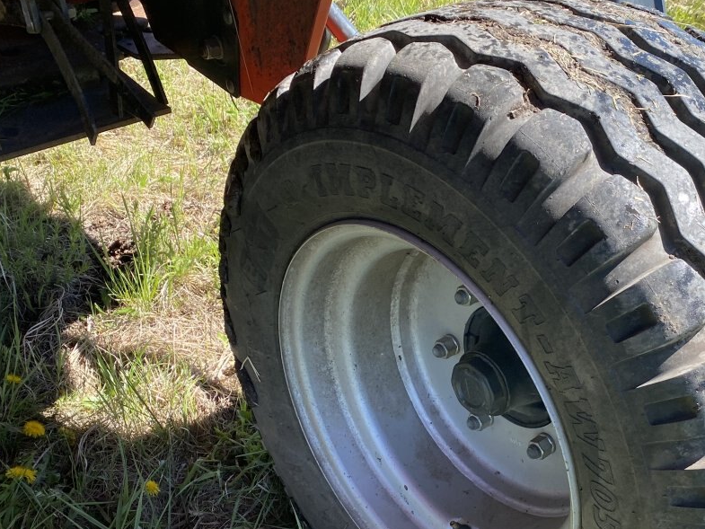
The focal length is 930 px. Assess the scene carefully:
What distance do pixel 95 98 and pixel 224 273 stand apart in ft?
2.50

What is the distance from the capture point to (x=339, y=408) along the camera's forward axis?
1.97 meters

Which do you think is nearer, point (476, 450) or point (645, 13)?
point (645, 13)

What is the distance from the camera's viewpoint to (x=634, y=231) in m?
1.21

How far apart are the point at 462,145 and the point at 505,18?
0.30 m

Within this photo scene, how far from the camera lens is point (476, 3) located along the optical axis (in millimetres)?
1648

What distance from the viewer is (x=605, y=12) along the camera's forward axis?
1.56m

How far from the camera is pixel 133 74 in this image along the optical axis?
3.97 m

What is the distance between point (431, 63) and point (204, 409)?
4.39ft

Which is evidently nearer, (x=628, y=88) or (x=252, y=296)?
(x=628, y=88)

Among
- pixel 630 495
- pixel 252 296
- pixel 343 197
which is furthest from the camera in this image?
pixel 252 296

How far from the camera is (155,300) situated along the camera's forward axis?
2.85m

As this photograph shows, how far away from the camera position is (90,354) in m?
2.64

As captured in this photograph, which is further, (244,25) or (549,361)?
(244,25)

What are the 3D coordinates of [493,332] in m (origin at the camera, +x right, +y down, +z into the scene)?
(0.28, 0.13, 1.79)

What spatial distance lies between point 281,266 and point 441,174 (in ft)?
1.72

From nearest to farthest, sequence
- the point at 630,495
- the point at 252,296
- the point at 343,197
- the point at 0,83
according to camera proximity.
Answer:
1. the point at 630,495
2. the point at 343,197
3. the point at 252,296
4. the point at 0,83

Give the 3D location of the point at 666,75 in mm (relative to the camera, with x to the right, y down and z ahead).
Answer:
(476, -285, 1394)

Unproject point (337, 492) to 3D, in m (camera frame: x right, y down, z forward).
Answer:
(-0.03, 0.48, 1.93)

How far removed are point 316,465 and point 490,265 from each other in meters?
0.79

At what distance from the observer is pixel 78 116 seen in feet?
7.95

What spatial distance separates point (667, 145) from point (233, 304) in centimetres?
102

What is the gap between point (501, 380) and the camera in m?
1.69
